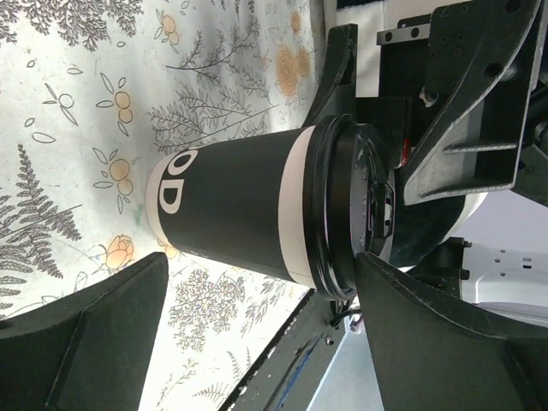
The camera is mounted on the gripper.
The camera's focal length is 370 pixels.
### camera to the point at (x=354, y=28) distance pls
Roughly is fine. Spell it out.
twenty-six centimetres

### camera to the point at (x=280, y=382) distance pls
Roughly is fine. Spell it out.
thirty-seven centimetres

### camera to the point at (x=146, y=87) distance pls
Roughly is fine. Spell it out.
twenty-one centimetres

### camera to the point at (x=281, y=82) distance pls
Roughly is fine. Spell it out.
thirty-four centimetres

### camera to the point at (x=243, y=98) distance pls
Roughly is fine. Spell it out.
twenty-nine centimetres

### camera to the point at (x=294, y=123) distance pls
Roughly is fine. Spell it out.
thirty-seven centimetres

